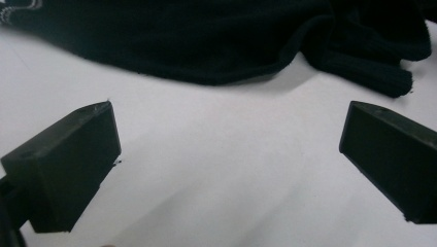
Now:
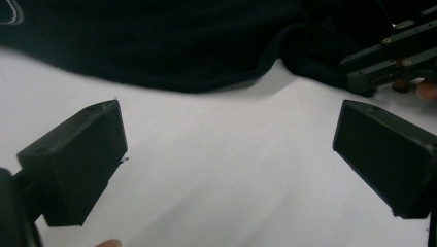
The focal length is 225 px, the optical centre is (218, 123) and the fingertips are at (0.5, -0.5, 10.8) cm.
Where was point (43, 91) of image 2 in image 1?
[61, 78]
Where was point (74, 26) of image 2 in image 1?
[92, 12]
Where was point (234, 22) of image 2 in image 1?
[256, 12]
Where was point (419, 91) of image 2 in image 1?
out of view
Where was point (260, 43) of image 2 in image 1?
[282, 36]
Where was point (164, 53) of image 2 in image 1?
[182, 42]
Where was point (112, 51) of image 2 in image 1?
[129, 40]
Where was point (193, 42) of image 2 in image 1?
[212, 33]
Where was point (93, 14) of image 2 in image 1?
[111, 1]
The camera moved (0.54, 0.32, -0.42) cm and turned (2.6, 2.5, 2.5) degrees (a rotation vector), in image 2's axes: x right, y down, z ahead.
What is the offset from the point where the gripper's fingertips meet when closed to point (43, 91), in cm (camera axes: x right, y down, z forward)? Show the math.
Same point in image 1: (61, 78)
Lens distortion: small
Corrected for the turn = (61, 78) rotated by (-2.6, -2.5, -2.5) degrees = (46, 95)
Parallax in y = 95 - 91 = 4 px, too small to triangulate
Depth by eye ≈ 16.3 cm
Right of the camera ≈ -12.9 cm
Down from the camera ≈ -2.4 cm
Offset = (right, down, depth) - fingertips = (-12.9, -2.4, 16.3) - (0.5, -0.5, 10.8) = (-13.4, -1.9, 5.5) cm
Between the fingers? no
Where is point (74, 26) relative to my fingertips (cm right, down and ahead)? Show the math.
Same point in image 1: (92, 12)
Lens distortion: small
Corrected for the turn = (92, 12) rotated by (-2.6, -2.5, -2.5) degrees = (77, 28)
Parallax in x = 77 - 74 = 3 px, too small to triangulate
Depth by eye ≈ 20.8 cm
Right of the camera ≈ -13.5 cm
Down from the camera ≈ -9.2 cm
Offset = (right, down, depth) - fingertips = (-13.5, -9.2, 20.8) - (0.5, -0.5, 10.8) = (-14.0, -8.7, 10.0) cm
Between the fingers? no
